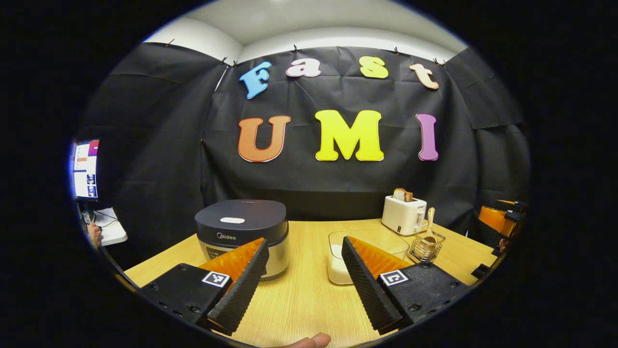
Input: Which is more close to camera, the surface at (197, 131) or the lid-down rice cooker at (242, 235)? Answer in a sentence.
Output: Comparing the surface at (197, 131) with the lid-down rice cooker at (242, 235), the nearer to the camera is the lid-down rice cooker at (242, 235).
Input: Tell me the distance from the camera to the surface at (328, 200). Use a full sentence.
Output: The camera's distance to the surface at (328, 200) comes out to 28 inches.
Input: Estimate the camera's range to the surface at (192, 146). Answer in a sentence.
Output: In this image, the depth of the surface at (192, 146) is roughly 28 inches.
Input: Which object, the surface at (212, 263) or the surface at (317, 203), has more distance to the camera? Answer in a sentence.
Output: From the camera's viewpoint, the farther of the surface at (212, 263) and the surface at (317, 203) is the surface at (317, 203).
